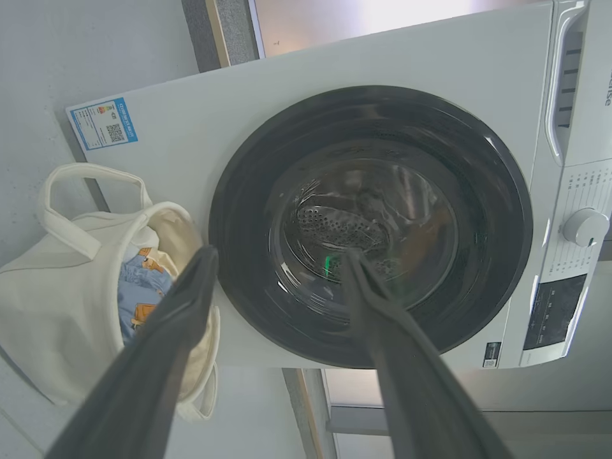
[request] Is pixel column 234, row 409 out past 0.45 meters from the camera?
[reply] Yes.
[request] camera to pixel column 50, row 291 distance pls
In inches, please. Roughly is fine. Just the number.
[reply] 14
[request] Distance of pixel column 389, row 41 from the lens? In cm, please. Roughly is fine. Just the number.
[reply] 39
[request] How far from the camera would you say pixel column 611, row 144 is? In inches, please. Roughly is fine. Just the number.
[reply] 16
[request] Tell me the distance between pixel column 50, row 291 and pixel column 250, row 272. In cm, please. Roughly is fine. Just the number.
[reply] 28
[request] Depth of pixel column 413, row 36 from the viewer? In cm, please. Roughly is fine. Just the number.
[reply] 38
